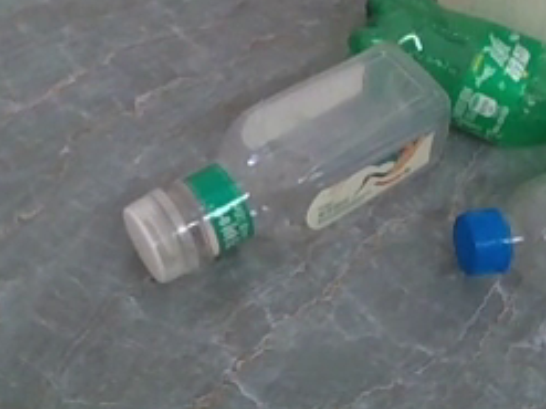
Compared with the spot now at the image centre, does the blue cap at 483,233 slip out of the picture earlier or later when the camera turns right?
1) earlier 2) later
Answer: 2) later
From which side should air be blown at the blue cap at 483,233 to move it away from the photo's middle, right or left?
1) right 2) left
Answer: 2) left
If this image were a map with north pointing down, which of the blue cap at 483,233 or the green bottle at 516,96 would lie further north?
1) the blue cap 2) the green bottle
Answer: 1) the blue cap
